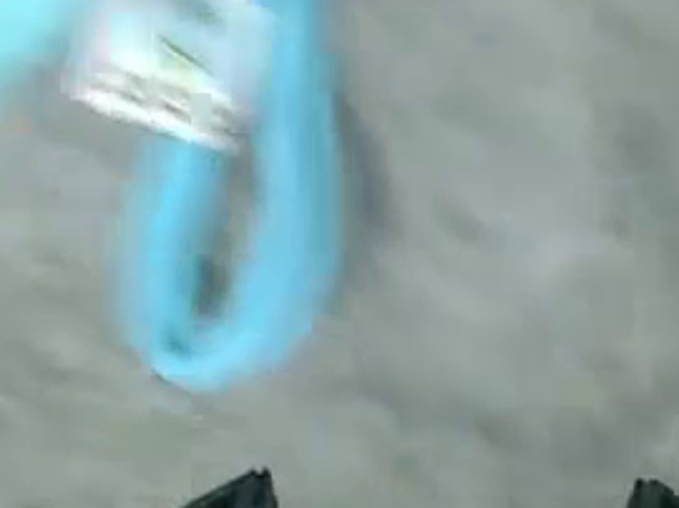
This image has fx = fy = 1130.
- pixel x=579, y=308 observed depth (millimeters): 240
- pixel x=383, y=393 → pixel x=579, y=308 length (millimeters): 46
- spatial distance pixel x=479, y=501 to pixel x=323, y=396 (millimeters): 43
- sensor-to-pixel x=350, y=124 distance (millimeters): 232
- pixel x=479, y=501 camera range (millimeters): 250
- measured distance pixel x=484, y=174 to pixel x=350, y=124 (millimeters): 29
